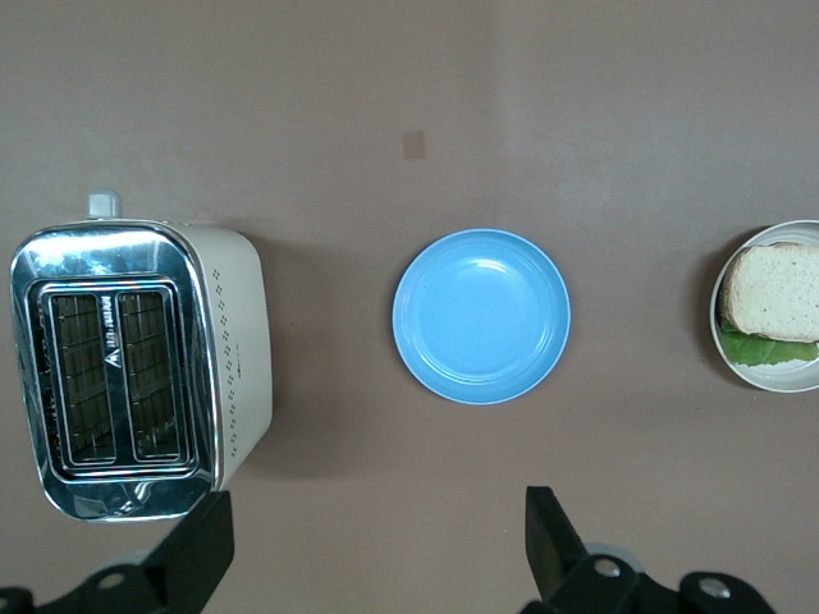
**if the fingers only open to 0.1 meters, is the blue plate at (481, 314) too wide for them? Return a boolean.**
true

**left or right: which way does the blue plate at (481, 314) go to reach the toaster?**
left

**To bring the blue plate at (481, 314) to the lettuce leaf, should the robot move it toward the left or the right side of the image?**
right

